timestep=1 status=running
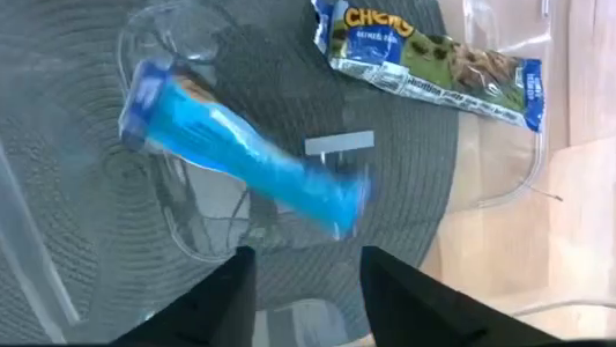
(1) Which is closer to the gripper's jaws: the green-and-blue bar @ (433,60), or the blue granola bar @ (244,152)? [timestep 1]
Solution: blue granola bar
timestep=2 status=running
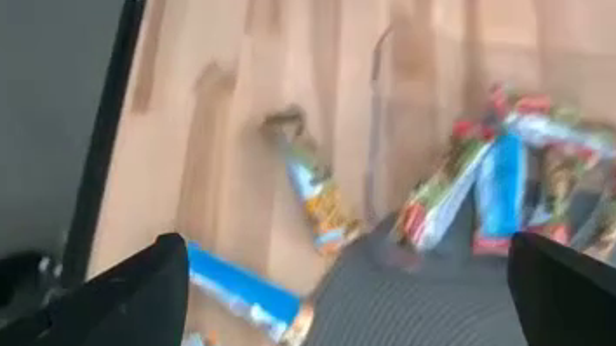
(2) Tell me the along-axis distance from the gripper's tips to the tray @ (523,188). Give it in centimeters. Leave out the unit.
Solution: 31.2
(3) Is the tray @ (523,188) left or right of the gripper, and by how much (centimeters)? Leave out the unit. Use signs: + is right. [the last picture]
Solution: +15.5
